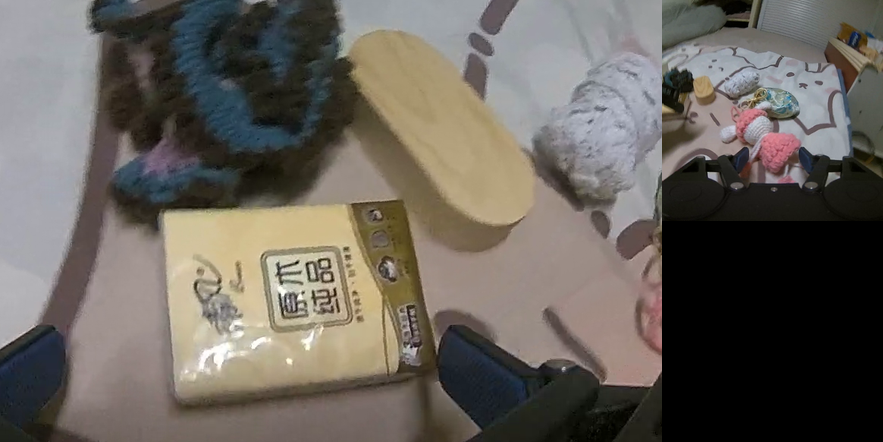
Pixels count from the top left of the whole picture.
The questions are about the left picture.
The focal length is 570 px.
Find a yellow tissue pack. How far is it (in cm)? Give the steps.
Position in the image: (295, 302)
Opposite edges: (168, 308), (421, 289)
Size in the image = sqrt((421 - 168)^2 + (308 - 289)^2) = 254 px
Physical size: about 6.9 cm
Distance from the camera = focal length * physical size / size in the image = 570 * 6.9 / 254 = 15.5 cm
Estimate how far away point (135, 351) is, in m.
0.156
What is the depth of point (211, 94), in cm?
15.3
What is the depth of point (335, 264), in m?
0.152
